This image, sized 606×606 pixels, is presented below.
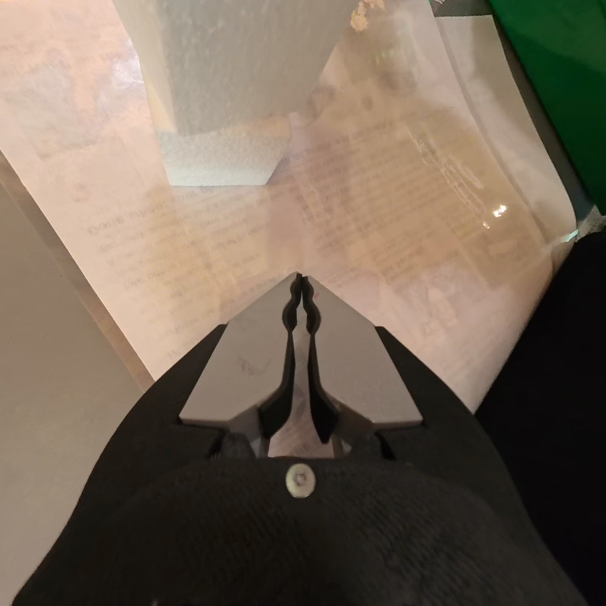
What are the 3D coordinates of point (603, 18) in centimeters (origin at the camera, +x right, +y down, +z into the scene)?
(21.2, -20.0, 17.9)

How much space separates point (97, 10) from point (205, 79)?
11.3cm

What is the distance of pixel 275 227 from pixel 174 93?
8.1 centimetres

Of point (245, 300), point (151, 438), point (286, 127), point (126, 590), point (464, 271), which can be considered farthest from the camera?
point (464, 271)

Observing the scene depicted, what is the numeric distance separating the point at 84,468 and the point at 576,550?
0.232 meters

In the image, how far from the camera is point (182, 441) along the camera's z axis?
2.37 inches

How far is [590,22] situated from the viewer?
0.602 ft

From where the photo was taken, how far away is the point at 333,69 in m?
0.160

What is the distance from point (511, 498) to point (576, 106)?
33.3cm

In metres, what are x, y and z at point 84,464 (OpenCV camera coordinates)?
(-0.099, 0.073, 0.116)

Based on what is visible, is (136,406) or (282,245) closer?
(136,406)

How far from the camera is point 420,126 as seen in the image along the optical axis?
0.184 meters

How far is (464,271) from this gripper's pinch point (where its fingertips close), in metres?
0.124

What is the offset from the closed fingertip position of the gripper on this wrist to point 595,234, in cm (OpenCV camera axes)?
(26.2, -4.6, 7.5)

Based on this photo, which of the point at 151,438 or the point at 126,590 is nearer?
the point at 126,590

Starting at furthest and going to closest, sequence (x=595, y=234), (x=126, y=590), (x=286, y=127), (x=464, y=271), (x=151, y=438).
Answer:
(x=595, y=234) → (x=464, y=271) → (x=286, y=127) → (x=151, y=438) → (x=126, y=590)

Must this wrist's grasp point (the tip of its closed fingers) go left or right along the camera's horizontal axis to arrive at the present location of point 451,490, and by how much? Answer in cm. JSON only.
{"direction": "right", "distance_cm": 2.9}

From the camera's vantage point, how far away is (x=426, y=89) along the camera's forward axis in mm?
186

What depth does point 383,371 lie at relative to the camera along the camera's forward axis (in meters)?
0.078

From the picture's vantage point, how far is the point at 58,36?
0.112 metres

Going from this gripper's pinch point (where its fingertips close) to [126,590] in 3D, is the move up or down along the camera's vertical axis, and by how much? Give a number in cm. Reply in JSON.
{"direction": "down", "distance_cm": 5.8}

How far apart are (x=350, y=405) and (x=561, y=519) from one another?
0.156 metres

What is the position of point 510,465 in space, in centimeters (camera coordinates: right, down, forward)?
(12.6, 9.8, 15.4)

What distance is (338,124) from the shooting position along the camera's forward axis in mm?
161

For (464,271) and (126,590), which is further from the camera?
(464,271)

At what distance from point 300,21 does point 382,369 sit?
9.2 centimetres

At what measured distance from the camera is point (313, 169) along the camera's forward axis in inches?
6.11
